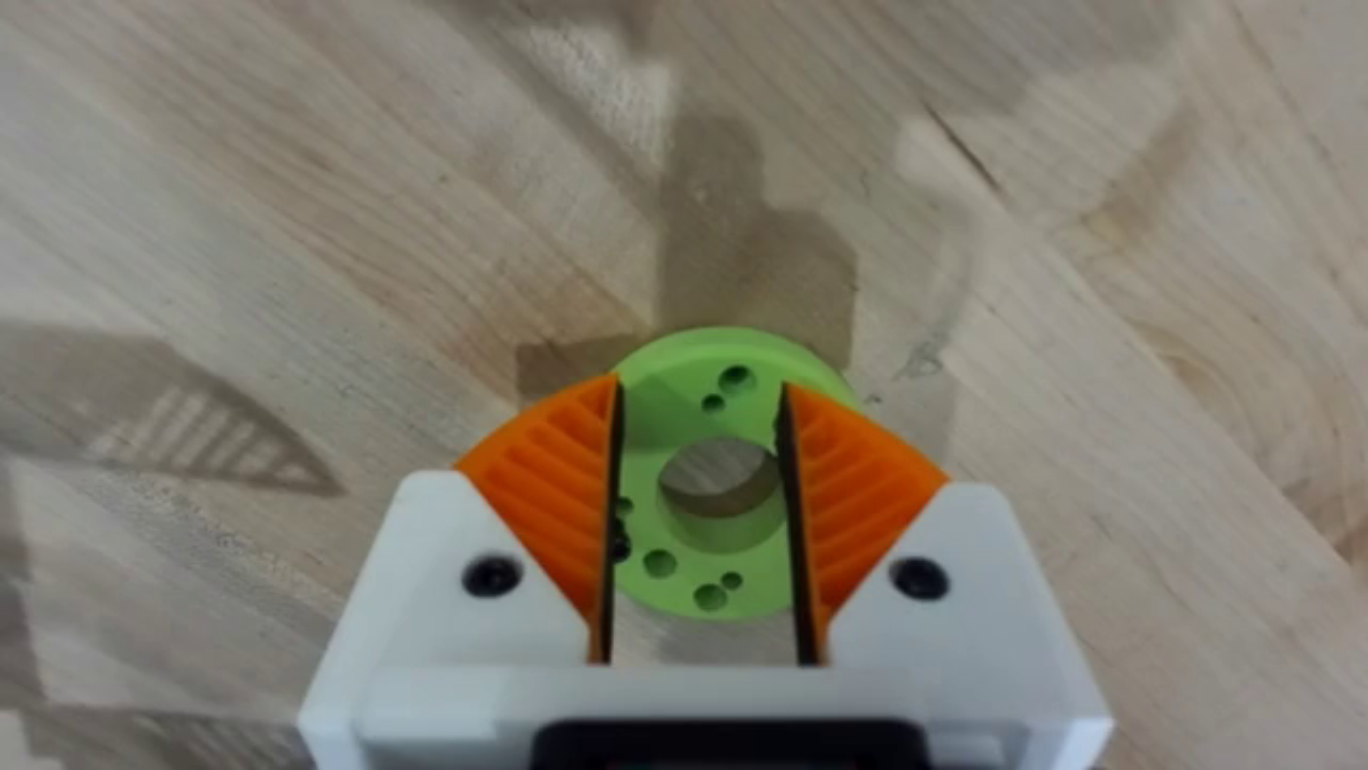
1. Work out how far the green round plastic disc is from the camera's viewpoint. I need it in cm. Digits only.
18.2
